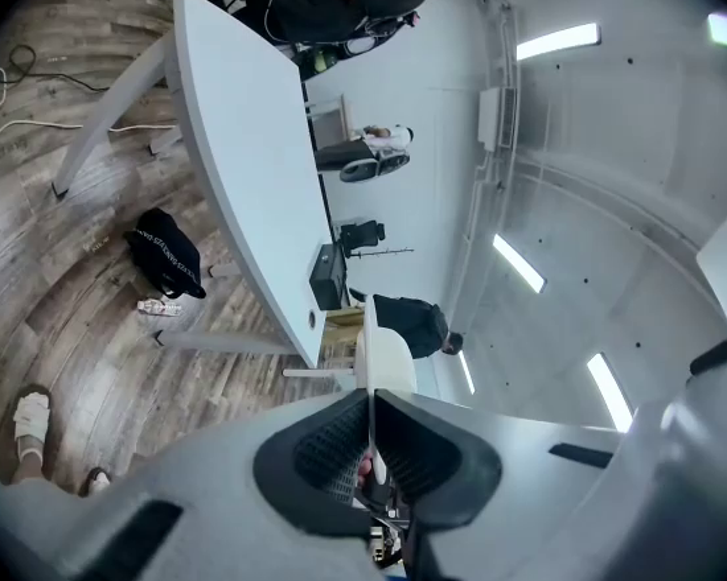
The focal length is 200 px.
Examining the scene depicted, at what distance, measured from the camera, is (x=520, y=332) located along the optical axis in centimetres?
335.3

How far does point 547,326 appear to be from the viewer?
2626mm

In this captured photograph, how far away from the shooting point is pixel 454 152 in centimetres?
287.8

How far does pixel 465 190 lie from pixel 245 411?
444.3 centimetres

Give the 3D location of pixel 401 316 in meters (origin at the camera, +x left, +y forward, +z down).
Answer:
(-0.259, 1.353, 0.178)

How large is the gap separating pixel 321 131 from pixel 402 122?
1355 mm

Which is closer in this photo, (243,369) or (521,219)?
(243,369)

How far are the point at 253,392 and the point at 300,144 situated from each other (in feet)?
5.106

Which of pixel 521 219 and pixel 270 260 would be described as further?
pixel 521 219

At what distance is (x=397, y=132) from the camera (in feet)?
6.234

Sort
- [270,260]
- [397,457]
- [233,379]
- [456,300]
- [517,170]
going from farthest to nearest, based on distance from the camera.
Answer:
[456,300] → [517,170] → [233,379] → [270,260] → [397,457]

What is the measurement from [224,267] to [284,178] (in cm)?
83.0

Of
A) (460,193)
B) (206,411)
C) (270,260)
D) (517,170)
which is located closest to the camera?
(270,260)

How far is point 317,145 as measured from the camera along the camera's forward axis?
301.6cm

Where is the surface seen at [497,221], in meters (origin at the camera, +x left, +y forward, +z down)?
(-2.236, 2.867, -1.174)

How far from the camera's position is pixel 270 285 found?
1.333 ft

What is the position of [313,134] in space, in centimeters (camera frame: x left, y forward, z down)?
(86.7, 289.7, -270.2)

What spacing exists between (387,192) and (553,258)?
118.13 inches

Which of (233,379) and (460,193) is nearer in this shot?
(233,379)

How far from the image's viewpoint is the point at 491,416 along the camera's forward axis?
65 mm

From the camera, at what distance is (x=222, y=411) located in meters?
0.954

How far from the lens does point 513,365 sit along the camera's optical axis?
3.542m

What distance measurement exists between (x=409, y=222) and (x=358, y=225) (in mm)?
1003
